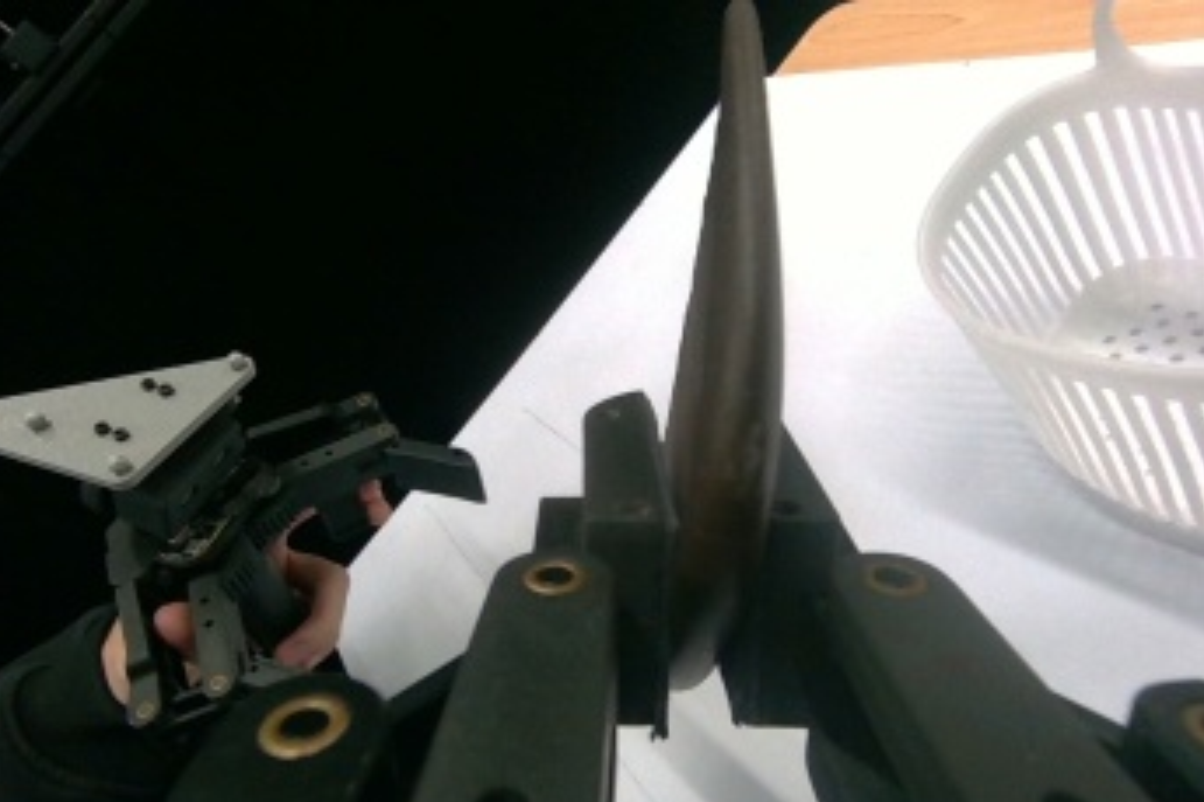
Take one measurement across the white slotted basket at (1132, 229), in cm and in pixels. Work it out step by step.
Physical size ≈ 12.9 cm
Edges: (1134, 54), (1134, 509)
Size in the image = 509 - 54 = 455 px
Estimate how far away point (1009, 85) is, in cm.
38.3
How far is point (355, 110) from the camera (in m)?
1.012
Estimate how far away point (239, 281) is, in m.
1.010
